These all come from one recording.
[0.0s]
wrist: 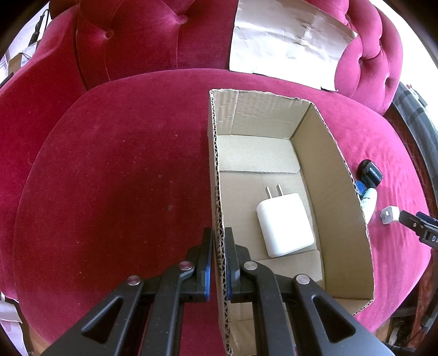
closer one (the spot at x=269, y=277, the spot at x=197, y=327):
The spot at x=269, y=277.
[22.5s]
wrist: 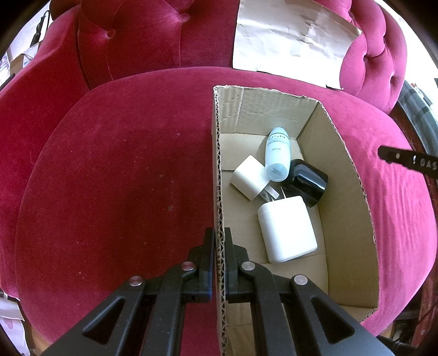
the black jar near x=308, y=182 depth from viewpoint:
5.4 in.
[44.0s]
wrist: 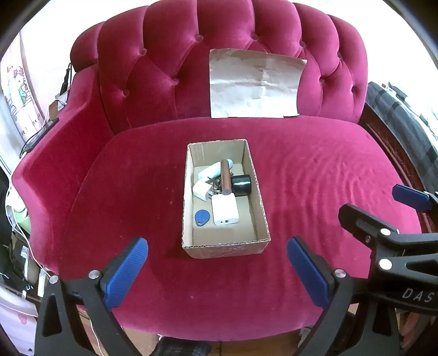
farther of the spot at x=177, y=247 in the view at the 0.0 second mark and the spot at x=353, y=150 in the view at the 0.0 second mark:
The spot at x=353, y=150 in the view at the 0.0 second mark.
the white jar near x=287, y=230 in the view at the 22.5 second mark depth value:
4.8 in.
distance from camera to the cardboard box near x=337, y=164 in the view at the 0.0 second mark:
4.9 in.
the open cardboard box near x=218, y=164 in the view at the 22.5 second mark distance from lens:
3.8 in.
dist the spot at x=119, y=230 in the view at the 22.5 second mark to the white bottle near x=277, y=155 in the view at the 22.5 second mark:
6.3 in.
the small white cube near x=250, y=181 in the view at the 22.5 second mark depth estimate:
5.4 in.
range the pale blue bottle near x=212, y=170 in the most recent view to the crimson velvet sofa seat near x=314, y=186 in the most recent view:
9.1 in.
